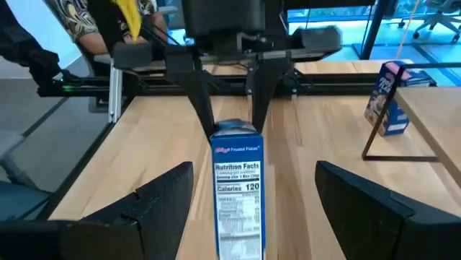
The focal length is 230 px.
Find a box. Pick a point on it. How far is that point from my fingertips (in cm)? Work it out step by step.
Where the fingertips would meet: at (257, 169), depth ≈ 10.9 cm
Box: at (238, 148), depth ≈ 17.9 cm
Forward = object depth - fingertip depth = 17.9 - 10.9 = 7.0 cm
Right of the fingertips ≈ -0.8 cm
Down from the fingertips ≈ -0.4 cm
Distance = √(forward² + right² + down²) = √(7.0² + (-0.8)² + (-0.4)²) = 7.1 cm
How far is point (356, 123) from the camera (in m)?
0.492
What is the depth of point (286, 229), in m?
0.335
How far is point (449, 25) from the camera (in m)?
2.787
